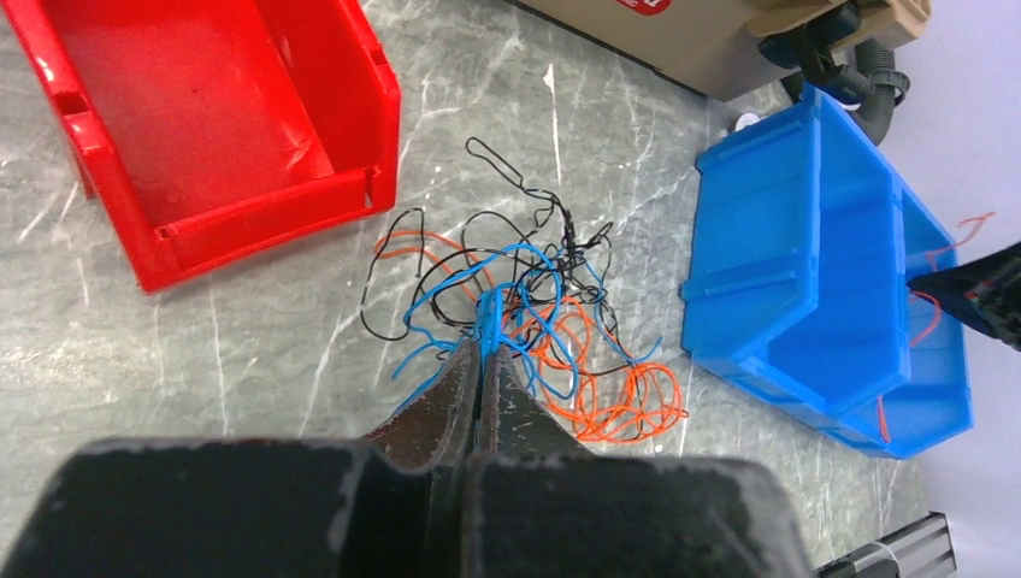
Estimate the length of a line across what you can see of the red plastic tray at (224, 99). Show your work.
Actual size ≈ 12.1 cm
Edge pixels: (71, 147), (376, 41)
Size in pixels = sqrt((376 - 71)^2 + (147 - 41)^2) = 323 px
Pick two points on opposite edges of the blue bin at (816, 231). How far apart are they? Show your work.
Actual size ≈ 36.0 cm
Edge pixels: (702, 155), (940, 441)
Size in pixels = sqrt((940 - 702)^2 + (441 - 155)^2) = 372 px
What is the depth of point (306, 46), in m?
0.26
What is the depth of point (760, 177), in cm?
43.1
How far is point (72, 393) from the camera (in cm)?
20.9
